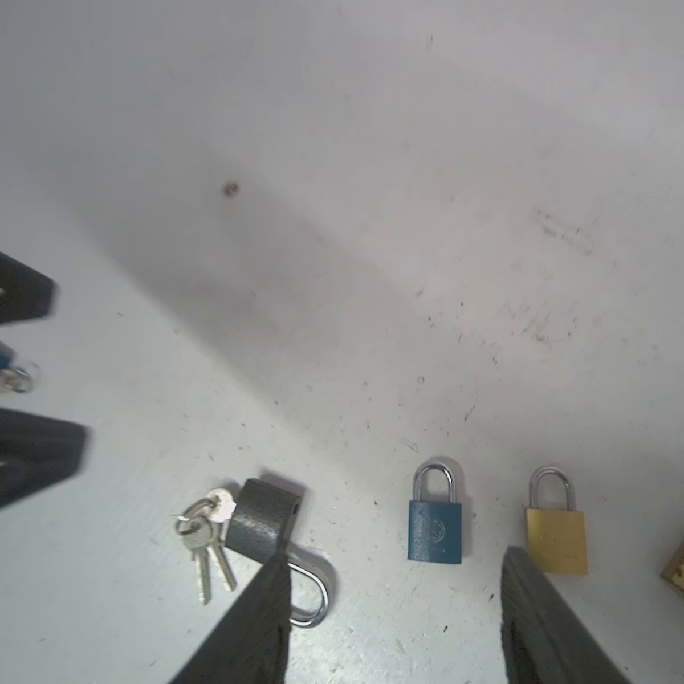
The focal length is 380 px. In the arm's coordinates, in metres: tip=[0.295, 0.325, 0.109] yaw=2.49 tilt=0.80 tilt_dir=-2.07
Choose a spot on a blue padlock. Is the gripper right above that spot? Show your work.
Blue padlock: at (435, 529)
Spot straight below the gripper: (412, 543)
Error right in the picture ≈ 0.011 m
Error up in the picture ≈ 0.006 m
Picture right, in the arm's axes = (cos(yaw), sin(yaw)) = (cos(2.49), sin(2.49)) = (-0.795, 0.606)
Picture up, in the arm's axes = (-sin(yaw), cos(yaw)) = (-0.606, -0.795)
Move = error right × picture right + error up × picture up = 0.011 × (-0.795, 0.606) + 0.006 × (-0.606, -0.795) = (-0.012, 0.002) m
New position = tip + move = (0.295, 0.325) + (-0.012, 0.002) = (0.283, 0.327) m
Distance to move = √((-0.012)² + 0.002²) = 0.012 m
Lined up (within 0.02 m)? 0.012 < 0.02, so yes
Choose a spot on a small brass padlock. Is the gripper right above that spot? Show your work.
Small brass padlock: at (556, 542)
Spot straight below the gripper: (412, 543)
Error right in the picture ≈ 0.061 m
Error up in the picture ≈ 0.001 m
Picture right, in the arm's axes = (cos(yaw), sin(yaw)) = (cos(2.49), sin(2.49)) = (-0.795, 0.606)
Picture up, in the arm's axes = (-sin(yaw), cos(yaw)) = (-0.606, -0.795)
Move = error right × picture right + error up × picture up = 0.061 × (-0.795, 0.606) + 0.001 × (-0.606, -0.795) = (-0.049, 0.036) m
New position = tip + move = (0.295, 0.325) + (-0.049, 0.036) = (0.246, 0.361) m
Distance to move = √((-0.049)² + 0.036²) = 0.061 m
Lined up (within 0.02 m)? 0.061 ≥ 0.02, so no
